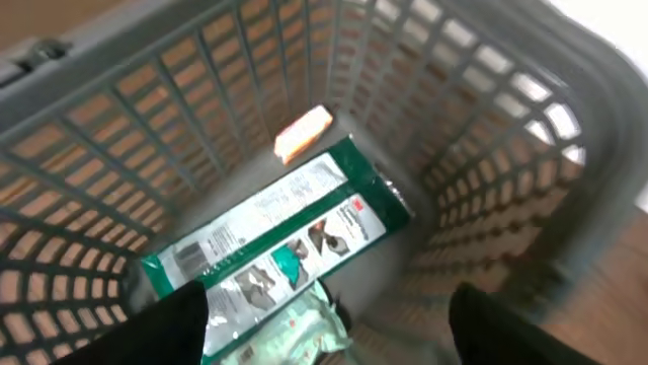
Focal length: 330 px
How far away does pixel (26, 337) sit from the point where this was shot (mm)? 233 mm.
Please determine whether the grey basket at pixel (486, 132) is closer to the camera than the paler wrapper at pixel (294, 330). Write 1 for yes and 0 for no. 1
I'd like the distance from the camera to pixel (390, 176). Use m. 0.432 m.
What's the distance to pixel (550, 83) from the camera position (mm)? 233 mm.
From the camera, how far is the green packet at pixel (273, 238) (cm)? 38.8 cm.
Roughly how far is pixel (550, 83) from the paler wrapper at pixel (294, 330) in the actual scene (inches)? 12.6 in.
